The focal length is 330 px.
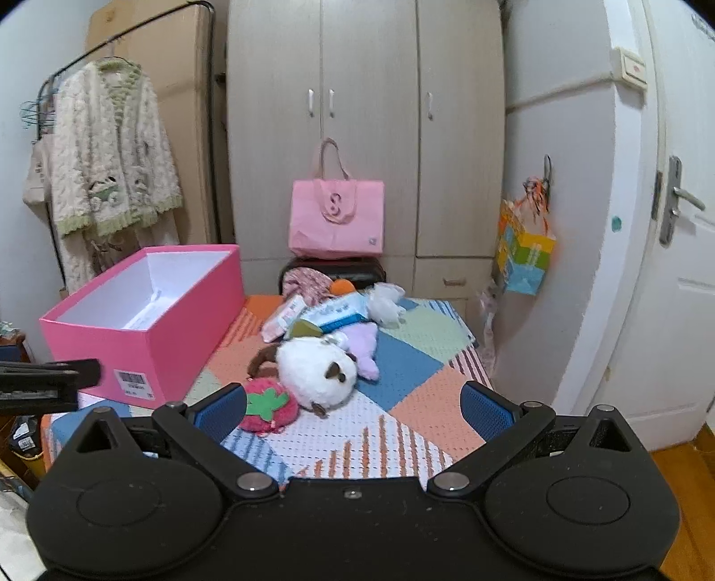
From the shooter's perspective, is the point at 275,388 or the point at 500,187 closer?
the point at 275,388

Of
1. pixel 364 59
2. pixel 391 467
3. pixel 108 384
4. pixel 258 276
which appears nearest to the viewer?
pixel 391 467

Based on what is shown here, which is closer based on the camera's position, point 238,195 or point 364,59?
point 364,59

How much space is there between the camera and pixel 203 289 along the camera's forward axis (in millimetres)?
402

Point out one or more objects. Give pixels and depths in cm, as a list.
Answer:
- strawberry toy (266,406): 31.0 cm

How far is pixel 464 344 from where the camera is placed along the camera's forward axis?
47.5 cm

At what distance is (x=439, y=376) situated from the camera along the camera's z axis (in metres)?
0.405

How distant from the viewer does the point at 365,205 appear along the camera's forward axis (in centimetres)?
108.8

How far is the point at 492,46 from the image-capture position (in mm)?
898

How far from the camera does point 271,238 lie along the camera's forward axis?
1234 mm

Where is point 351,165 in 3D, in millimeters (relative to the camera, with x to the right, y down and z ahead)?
(-4, -523, 1123)

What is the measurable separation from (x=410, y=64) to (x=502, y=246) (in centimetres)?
73.8

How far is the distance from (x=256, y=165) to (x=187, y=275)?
727 millimetres

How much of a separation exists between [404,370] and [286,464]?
197 mm

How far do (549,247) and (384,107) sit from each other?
73.8cm

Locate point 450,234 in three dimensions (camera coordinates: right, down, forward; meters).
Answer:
(0.389, -0.299, 1.256)

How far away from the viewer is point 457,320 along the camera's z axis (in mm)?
547

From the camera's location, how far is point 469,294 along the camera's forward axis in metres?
1.377
